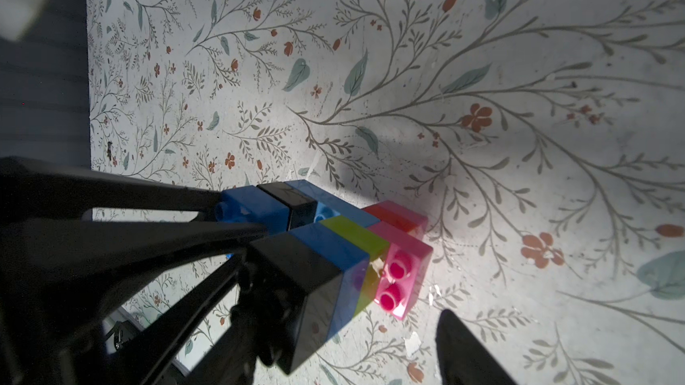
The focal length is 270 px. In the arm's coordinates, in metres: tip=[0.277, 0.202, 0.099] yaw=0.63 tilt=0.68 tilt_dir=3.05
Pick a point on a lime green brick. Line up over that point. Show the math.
Lime green brick: at (340, 225)
Going straight down, the gripper lands at: (393, 284)
Gap right in the picture: about -0.023 m
Gap up in the picture: about 0.024 m
Picture right, in the arm's axes = (cos(yaw), sin(yaw)) = (cos(0.63), sin(0.63)) = (0.808, 0.589)
Picture up, in the arm's axes = (-sin(yaw), cos(yaw)) = (-0.589, 0.808)
Move = gap right * picture right + gap up * picture up = -0.023 * (0.808, 0.589) + 0.024 * (-0.589, 0.808) = (-0.033, 0.006) m
Target = tip + move = (0.277, 0.202) + (-0.033, 0.006) = (0.244, 0.208) m
Distance to move = sqrt((-0.033)^2 + 0.006^2) = 0.034 m
Lined up before the move (within 0.02 m)? 0.034 >= 0.02, so no
